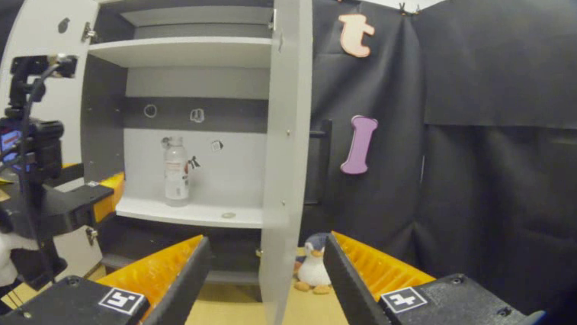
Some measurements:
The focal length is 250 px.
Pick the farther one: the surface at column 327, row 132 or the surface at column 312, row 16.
It's the surface at column 312, row 16.

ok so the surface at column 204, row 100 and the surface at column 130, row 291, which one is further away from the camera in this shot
Farther: the surface at column 204, row 100

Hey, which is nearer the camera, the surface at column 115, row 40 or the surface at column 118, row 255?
The surface at column 115, row 40 sits closer.

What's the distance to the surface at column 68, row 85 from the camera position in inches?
About 13.5 inches.

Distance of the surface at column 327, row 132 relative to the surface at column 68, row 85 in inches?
I'd say 21.7 inches.

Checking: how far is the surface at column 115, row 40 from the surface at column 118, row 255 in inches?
Straight line: 29.8 inches.

